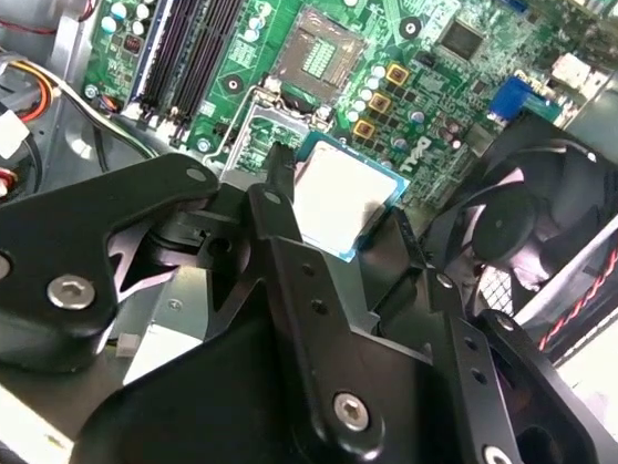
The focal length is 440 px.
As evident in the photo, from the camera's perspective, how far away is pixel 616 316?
151 mm

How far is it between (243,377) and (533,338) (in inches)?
5.40

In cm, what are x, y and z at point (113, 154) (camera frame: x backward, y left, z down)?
(-29.0, 13.1, -5.2)

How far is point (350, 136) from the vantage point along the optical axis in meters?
0.275

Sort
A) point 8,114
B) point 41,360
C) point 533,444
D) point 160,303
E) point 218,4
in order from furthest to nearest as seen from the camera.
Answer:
point 218,4
point 8,114
point 160,303
point 533,444
point 41,360

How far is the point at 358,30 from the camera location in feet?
0.797

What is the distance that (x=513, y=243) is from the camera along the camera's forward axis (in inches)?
7.32

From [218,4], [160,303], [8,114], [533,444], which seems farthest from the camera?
[218,4]

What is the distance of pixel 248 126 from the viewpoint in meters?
0.271

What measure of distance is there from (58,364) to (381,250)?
0.342ft

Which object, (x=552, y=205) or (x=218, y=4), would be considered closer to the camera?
(x=552, y=205)

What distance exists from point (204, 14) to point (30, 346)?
0.220 m

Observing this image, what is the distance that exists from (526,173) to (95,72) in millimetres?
241

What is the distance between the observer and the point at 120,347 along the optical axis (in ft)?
0.842

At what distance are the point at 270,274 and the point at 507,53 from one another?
0.231 metres

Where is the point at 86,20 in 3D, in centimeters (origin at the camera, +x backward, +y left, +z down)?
(-24.5, 12.8, -12.2)

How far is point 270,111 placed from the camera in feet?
0.851

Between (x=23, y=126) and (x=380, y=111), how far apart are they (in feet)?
0.631

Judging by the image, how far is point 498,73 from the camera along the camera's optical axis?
25.6 cm

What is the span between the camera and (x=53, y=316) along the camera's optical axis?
0.200 ft

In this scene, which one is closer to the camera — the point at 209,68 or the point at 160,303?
the point at 160,303

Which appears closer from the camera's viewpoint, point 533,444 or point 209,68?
point 533,444

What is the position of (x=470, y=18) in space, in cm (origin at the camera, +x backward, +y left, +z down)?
(-24.1, -8.9, -11.8)
